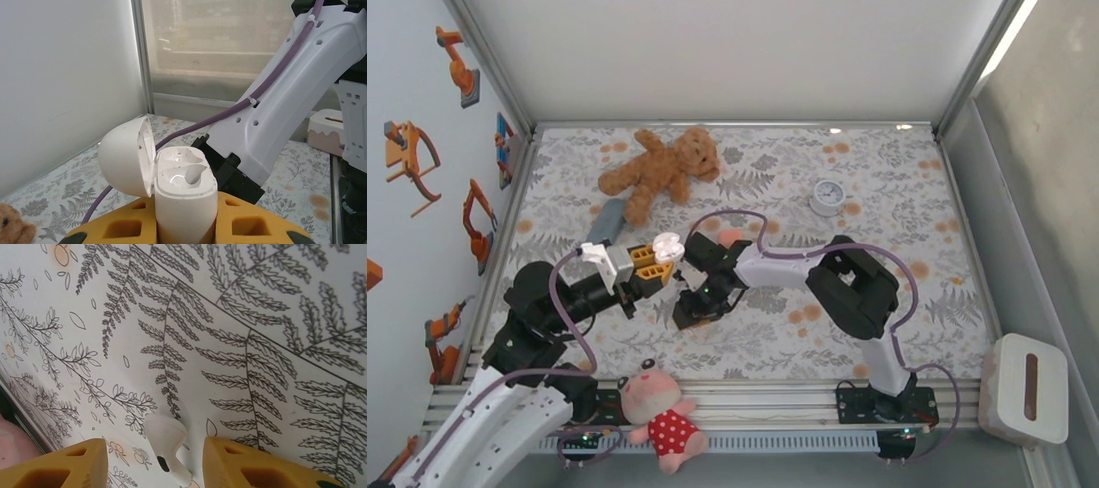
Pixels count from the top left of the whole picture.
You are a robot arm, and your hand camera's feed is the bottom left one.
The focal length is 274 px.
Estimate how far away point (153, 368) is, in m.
0.099
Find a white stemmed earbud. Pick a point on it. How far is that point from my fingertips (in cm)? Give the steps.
Where the fingertips would meet: at (155, 451), depth: about 9.4 cm
White stemmed earbud: at (165, 439), depth: about 9.4 cm
Forward = object depth - fingertip depth = 9.4 - 9.4 = 0.0 cm
Right of the fingertips: about 0.4 cm
Down from the fingertips: about -0.4 cm
Distance = sqrt(forward^2 + right^2 + down^2) = sqrt(0.0^2 + 0.4^2 + (-0.4)^2) = 0.6 cm
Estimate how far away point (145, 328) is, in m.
0.094
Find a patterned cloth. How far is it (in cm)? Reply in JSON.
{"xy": [222, 290], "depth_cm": 7.2}
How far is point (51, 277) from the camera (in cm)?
11.7
